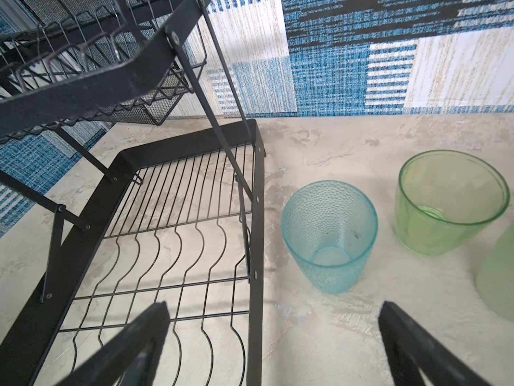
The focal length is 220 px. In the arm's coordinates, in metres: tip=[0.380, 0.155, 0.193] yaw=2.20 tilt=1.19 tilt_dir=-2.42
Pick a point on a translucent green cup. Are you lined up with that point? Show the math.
Translucent green cup: pixel (442, 224)
Spot straight below the gripper: (312, 362)
Error right in the picture ≈ 0.130 m
Error up in the picture ≈ 0.078 m
Picture right, in the arm's axes = (cos(yaw), sin(yaw)) = (cos(2.20), sin(2.20)) = (-0.589, 0.808)
Picture up, in the arm's axes = (-sin(yaw), cos(yaw)) = (-0.808, -0.589)
Move = error right × picture right + error up × picture up = 0.130 × (-0.589, 0.808) + 0.078 × (-0.808, -0.589) = (-0.140, 0.059) m
New position = tip + move = (0.380, 0.155) + (-0.140, 0.059) = (0.240, 0.214) m
Distance to move = √((-0.140)² + 0.059²) = 0.152 m
Lined up (within 0.02 m)? 0.152 ≥ 0.02, so no
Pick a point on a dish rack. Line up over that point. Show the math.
Dish rack: pixel (164, 239)
Spot straight below the gripper: (312, 362)
Error right in the picture ≈ -0.207 m
Error up in the picture ≈ 0.151 m
Picture right, in the arm's axes = (cos(yaw), sin(yaw)) = (cos(2.20), sin(2.20)) = (-0.589, 0.808)
Picture up, in the arm's axes = (-sin(yaw), cos(yaw)) = (-0.808, -0.589)
Move = error right × picture right + error up × picture up = -0.207 × (-0.589, 0.808) + 0.151 × (-0.808, -0.589) = (0.000, -0.256) m
New position = tip + move = (0.380, 0.155) + (0.000, -0.256) = (0.380, -0.101) m
Distance to move = √(0.000² + (-0.256)²) = 0.256 m
Already lined up (within 0.02 m)? 0.256 ≥ 0.02, so no
